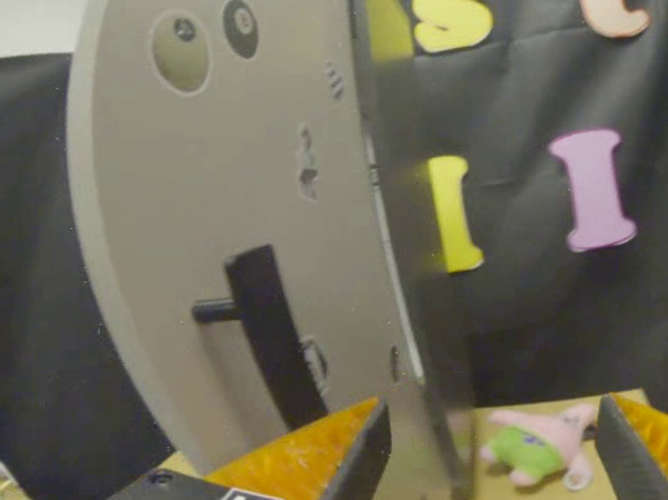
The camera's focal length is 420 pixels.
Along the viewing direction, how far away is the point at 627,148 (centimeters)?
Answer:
Close to 77.1cm.
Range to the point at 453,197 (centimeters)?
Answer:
About 99.6cm.
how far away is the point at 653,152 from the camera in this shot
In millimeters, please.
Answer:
Roughly 745mm.
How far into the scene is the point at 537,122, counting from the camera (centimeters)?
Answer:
Roughly 86.3cm from the viewpoint.
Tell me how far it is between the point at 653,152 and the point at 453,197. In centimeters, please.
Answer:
That's roughly 50.5cm.
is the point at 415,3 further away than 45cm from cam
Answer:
Yes
